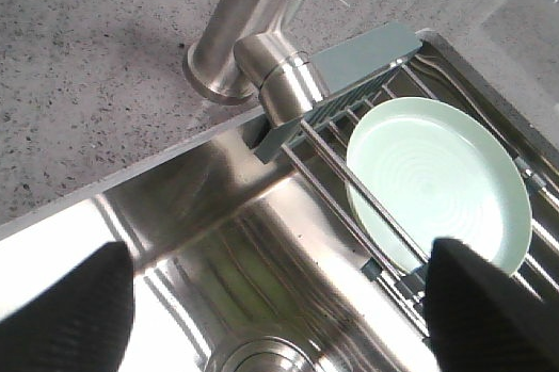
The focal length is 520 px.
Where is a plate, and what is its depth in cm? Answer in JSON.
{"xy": [456, 175], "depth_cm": 49.8}
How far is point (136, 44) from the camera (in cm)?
34.4
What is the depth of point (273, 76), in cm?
30.6
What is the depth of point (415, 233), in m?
0.453
